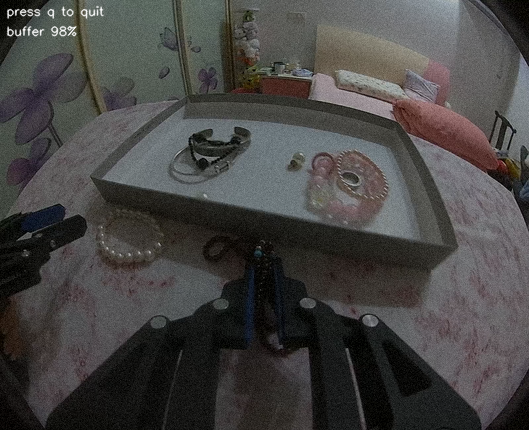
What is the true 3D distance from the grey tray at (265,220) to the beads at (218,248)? They're about 0.043 metres apart.
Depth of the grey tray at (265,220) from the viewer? Close to 0.121 metres.
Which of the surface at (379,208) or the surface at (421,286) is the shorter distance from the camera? The surface at (421,286) sits closer.
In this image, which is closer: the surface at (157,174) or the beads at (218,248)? That would be the beads at (218,248).
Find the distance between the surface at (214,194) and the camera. Somewhere near 0.173 metres.
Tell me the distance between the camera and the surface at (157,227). It's roughly 0.145 metres from the lens.
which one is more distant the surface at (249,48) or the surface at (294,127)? The surface at (249,48) is further.
